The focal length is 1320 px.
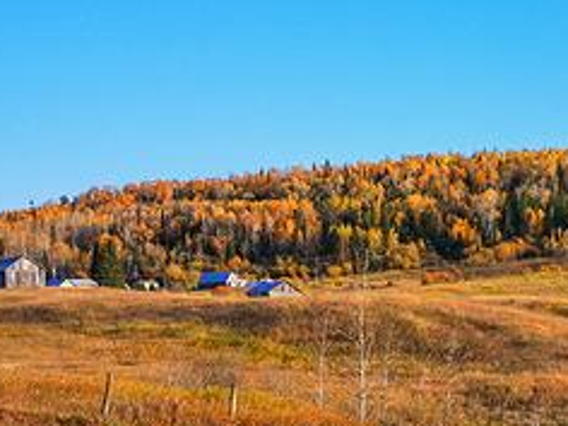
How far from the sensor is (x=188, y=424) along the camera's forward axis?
2990 cm

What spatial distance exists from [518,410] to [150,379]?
44.9ft

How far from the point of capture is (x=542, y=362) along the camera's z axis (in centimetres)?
6934

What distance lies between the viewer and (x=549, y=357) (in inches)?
2781

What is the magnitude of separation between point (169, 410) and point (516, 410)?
18724 millimetres

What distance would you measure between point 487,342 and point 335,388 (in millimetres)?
24387

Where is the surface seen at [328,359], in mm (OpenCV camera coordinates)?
(2399, 7838, 70836)

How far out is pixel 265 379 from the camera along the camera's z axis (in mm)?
55768

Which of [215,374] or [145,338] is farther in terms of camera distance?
[145,338]

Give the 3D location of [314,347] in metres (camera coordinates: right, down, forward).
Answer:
(1.74, 7.67, 75.59)

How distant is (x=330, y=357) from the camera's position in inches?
2835

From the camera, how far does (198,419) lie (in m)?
30.6

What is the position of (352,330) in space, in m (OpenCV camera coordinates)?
(4.03, 6.92, 77.61)

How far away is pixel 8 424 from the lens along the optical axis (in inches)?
1074

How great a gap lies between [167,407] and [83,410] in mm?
2008

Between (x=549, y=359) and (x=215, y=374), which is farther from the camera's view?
(x=549, y=359)

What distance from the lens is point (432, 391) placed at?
2124 inches

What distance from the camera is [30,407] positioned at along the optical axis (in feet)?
103

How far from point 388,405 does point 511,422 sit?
5713mm

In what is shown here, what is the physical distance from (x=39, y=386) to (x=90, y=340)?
41.5m
